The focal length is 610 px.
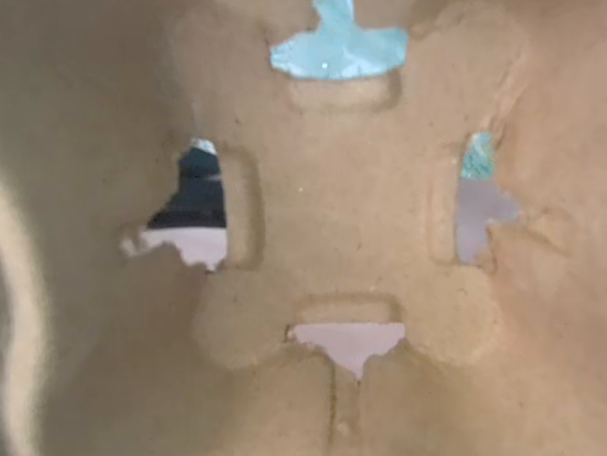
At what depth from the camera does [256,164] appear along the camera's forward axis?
0.10m

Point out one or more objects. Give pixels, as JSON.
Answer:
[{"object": "brown cup tray", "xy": [363, 437]}]

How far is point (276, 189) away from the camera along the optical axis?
0.10 m

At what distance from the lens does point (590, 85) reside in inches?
3.17

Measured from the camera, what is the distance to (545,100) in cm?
9.1

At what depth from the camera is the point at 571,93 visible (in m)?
0.09

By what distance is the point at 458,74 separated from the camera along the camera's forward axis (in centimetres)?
9.5

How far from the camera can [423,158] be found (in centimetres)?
10.0
